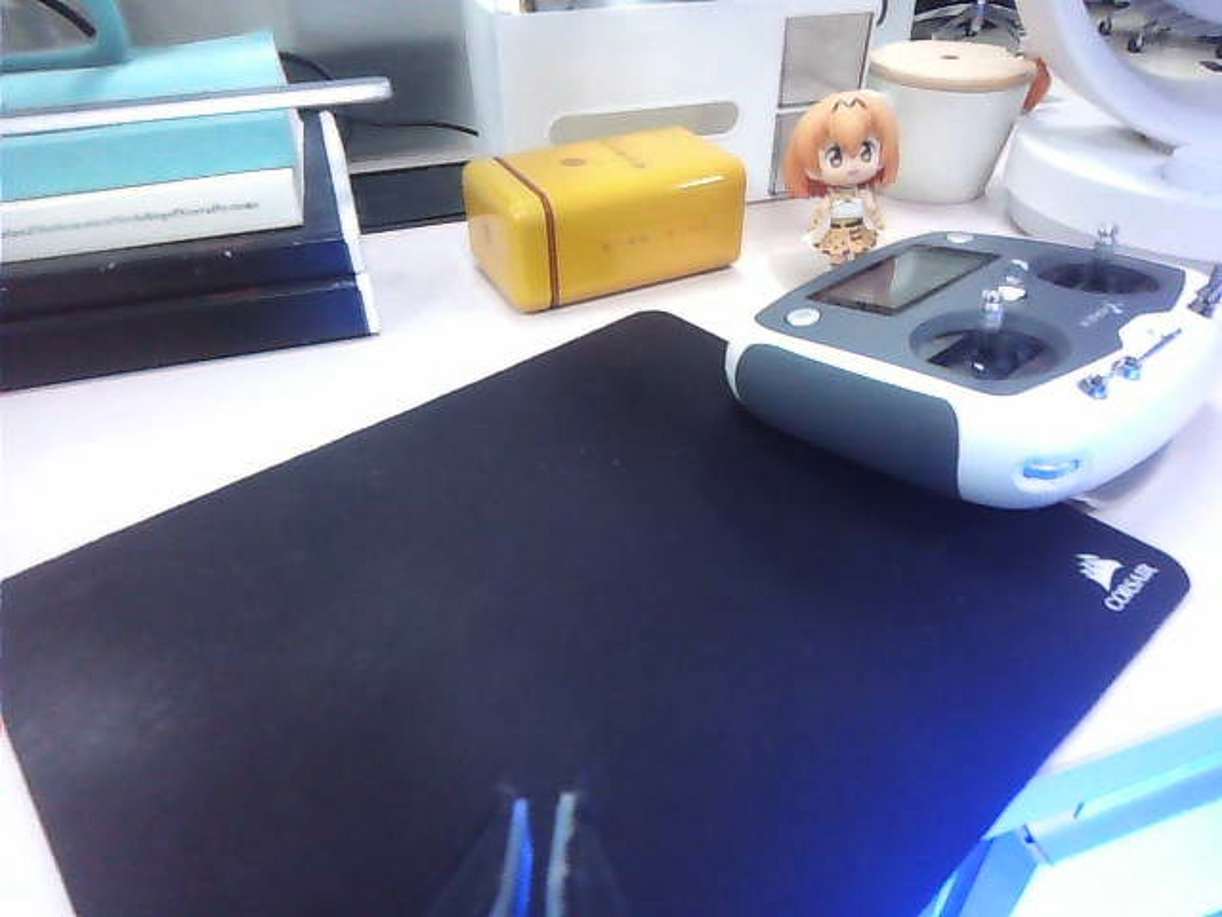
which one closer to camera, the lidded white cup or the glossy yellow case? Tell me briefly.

The glossy yellow case is in front.

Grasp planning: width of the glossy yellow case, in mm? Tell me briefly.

I'd estimate 88 mm.

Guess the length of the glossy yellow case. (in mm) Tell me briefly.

Maybe 155 mm.

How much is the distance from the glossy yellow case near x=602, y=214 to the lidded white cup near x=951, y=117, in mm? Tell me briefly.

Just about 247 mm.

